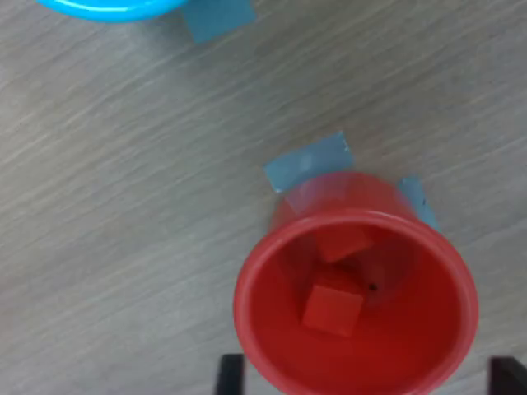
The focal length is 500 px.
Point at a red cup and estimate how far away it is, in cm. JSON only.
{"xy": [356, 299], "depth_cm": 24.3}
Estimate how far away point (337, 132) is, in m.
0.249
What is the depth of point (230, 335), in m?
0.300
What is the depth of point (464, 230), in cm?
26.0
